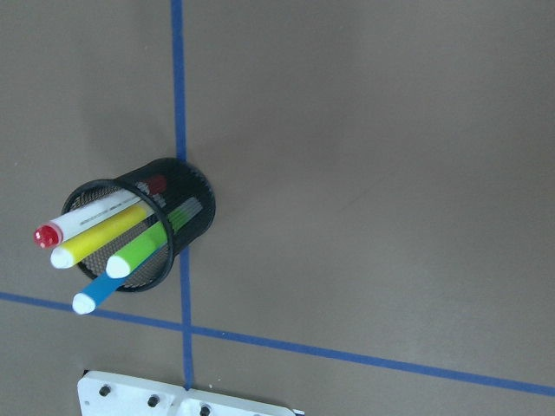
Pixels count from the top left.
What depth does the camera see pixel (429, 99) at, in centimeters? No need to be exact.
I'd estimate 31 centimeters.
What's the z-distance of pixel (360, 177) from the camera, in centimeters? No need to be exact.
Looks like 34 centimeters.
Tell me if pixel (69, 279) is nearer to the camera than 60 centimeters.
yes
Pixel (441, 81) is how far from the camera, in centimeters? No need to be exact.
I'd say 30 centimeters.
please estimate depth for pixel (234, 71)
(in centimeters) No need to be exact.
It's roughly 33 centimeters from the lens.
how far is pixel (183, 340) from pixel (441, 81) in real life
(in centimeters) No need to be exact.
Around 36 centimeters.
